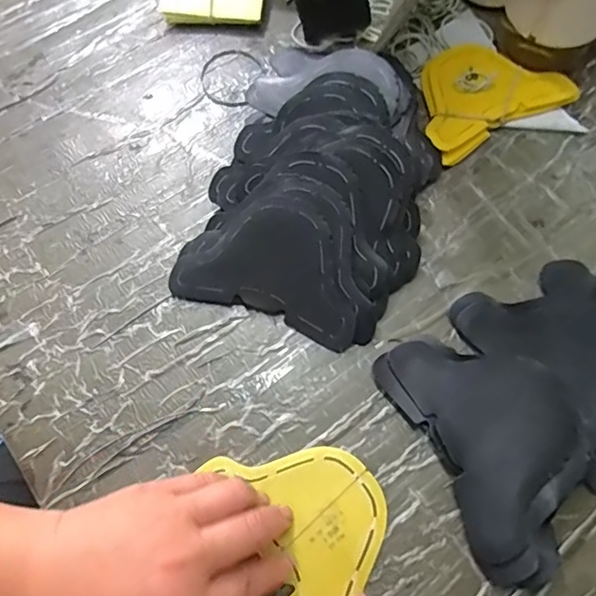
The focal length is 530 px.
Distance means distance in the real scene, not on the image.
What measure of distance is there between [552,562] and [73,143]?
448 millimetres

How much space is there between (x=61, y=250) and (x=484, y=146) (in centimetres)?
34.3

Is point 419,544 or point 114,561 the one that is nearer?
point 114,561

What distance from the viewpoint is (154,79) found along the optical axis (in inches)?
18.05

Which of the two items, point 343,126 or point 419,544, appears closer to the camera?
point 419,544

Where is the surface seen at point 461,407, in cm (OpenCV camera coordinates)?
(10.4, 7.0, 34.6)

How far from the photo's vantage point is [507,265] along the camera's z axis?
394 mm

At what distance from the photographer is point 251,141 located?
412 millimetres

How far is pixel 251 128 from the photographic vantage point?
1.355ft

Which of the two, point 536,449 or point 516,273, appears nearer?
point 536,449

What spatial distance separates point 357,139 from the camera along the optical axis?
0.377 m

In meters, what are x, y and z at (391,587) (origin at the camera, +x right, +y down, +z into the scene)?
(0.054, 0.167, 0.317)

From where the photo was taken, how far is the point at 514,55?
471 mm

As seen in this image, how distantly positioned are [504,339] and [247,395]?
17.8 centimetres

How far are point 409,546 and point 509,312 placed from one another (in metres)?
0.167

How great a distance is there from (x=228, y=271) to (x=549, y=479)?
242 mm

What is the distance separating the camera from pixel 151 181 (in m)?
0.423

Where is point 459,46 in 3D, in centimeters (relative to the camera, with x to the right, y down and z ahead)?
(13.9, -21.6, 45.6)

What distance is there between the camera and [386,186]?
1.241ft

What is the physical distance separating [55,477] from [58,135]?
0.274 meters

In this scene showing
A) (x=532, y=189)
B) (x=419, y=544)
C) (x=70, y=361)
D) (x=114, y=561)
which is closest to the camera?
(x=114, y=561)

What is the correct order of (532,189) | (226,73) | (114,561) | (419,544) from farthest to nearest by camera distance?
(226,73)
(532,189)
(419,544)
(114,561)

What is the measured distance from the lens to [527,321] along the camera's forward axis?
372 mm
